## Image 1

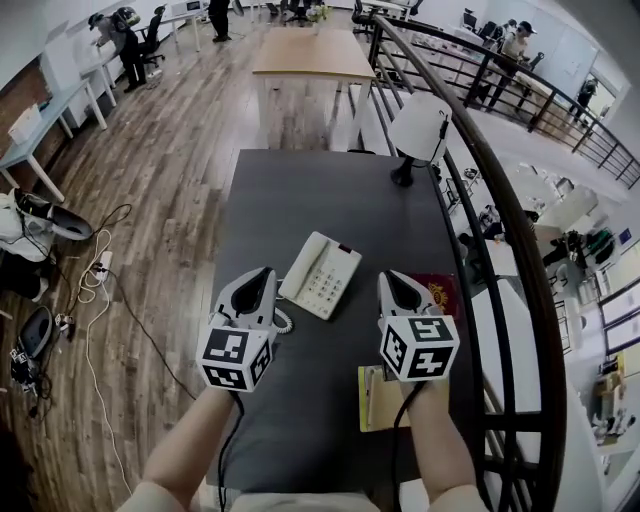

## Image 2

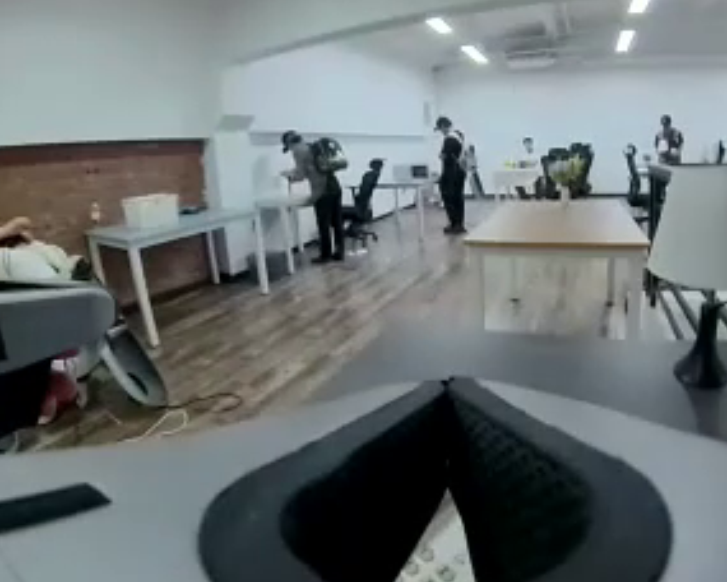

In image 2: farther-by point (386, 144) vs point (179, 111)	2.92 m
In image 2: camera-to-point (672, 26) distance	3.18 m
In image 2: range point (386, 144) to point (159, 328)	4.63 m
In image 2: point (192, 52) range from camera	3.15 m
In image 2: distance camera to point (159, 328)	3.03 m
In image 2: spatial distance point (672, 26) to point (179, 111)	6.11 m
